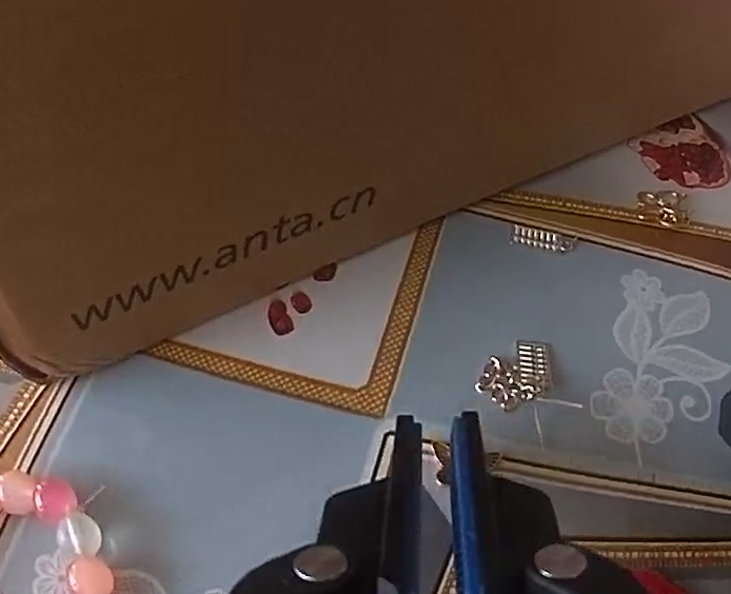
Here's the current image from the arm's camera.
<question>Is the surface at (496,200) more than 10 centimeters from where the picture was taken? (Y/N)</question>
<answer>Y</answer>
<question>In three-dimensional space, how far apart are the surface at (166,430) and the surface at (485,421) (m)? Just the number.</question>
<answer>0.071</answer>
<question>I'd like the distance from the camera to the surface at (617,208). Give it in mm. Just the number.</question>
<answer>189</answer>
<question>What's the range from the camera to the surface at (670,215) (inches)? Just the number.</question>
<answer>7.4</answer>
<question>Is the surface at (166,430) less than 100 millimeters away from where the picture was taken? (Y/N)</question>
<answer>N</answer>
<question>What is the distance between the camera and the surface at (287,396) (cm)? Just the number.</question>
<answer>14.5</answer>
